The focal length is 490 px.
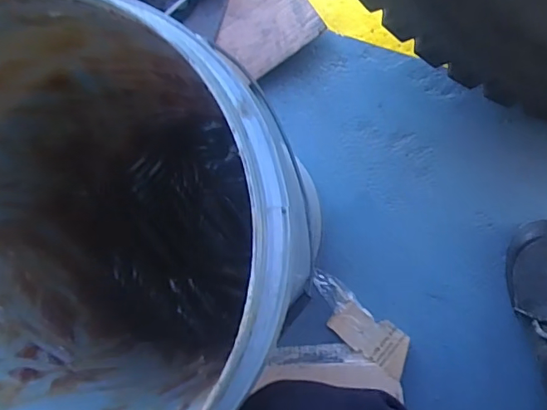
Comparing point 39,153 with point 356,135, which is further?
point 356,135

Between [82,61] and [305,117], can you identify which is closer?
[82,61]

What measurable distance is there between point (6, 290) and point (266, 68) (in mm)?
371

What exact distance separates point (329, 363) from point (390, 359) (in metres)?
0.074

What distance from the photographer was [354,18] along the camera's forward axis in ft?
2.097

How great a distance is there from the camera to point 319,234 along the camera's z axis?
2.073 ft

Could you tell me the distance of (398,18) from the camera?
1.568 feet

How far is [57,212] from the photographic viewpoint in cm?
58.1

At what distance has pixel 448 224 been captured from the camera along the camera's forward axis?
597 mm

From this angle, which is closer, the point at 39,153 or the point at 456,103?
the point at 39,153

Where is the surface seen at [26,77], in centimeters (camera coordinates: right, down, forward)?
(-20.0, -10.8, 44.3)

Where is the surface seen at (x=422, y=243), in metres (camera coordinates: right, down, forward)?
(0.190, 0.049, 0.605)

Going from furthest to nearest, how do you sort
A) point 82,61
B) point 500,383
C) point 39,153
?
point 500,383 > point 39,153 > point 82,61

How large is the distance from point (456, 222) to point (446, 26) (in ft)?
0.856

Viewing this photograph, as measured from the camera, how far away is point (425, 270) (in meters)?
0.604

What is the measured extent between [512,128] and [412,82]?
0.143 meters

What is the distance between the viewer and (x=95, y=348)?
1.782ft

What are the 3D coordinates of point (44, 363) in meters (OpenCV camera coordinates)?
(-0.191, 0.134, 0.486)

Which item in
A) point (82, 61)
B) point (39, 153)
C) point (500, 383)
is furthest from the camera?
point (500, 383)

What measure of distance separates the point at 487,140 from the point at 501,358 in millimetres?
273

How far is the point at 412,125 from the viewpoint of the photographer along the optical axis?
2.005 feet

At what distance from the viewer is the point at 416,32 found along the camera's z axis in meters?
0.476

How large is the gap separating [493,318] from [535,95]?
284mm
